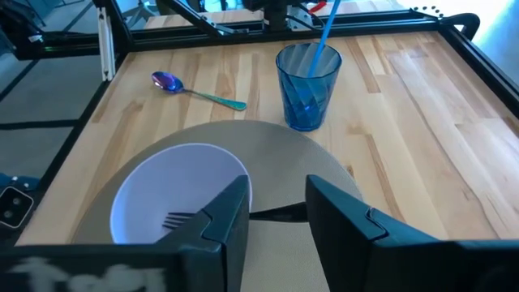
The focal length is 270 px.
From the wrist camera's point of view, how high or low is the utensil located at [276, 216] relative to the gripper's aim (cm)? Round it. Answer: 8cm down
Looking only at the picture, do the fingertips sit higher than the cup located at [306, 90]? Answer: no
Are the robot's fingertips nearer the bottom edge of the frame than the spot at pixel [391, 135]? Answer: yes
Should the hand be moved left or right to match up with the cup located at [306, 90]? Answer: right
